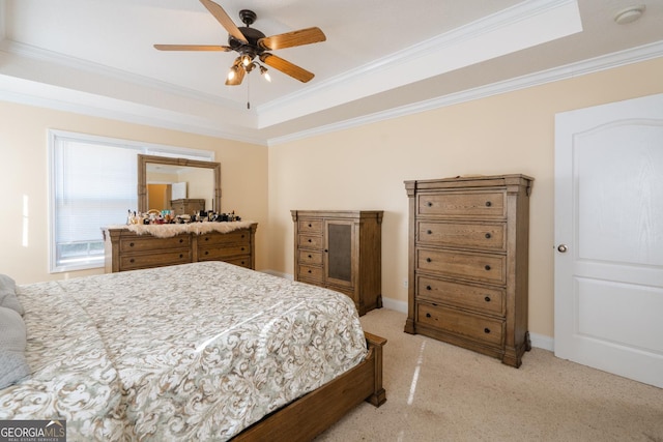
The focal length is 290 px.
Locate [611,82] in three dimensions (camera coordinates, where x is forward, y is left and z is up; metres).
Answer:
(2.39, -2.28, 1.13)

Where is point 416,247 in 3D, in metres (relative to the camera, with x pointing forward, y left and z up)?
(3.01, -0.87, -0.28)

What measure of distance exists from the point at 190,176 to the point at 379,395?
396 cm

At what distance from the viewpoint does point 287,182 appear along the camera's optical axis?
513cm

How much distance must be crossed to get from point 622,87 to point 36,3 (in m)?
4.58

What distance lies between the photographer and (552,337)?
104 inches

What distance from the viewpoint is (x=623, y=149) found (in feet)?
7.47

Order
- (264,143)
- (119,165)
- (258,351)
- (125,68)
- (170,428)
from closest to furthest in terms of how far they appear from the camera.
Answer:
(170,428), (258,351), (125,68), (119,165), (264,143)

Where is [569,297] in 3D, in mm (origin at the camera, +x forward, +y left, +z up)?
(2518, -2033, -656)

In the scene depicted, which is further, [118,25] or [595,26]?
[118,25]

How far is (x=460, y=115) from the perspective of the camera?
318 cm

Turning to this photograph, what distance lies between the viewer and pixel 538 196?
8.92 ft

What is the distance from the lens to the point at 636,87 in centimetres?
229

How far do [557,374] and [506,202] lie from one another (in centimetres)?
139

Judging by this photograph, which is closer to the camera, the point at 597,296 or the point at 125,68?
the point at 597,296

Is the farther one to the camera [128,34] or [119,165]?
[119,165]

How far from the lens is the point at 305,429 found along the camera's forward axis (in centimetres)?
150

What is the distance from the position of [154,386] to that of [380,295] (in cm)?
311

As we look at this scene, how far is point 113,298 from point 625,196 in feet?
12.2

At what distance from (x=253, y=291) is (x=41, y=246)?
10.1 feet

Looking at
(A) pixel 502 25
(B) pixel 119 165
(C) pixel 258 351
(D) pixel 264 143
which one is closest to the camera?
(C) pixel 258 351

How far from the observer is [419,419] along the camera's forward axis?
5.96 feet

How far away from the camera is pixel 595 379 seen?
2221mm
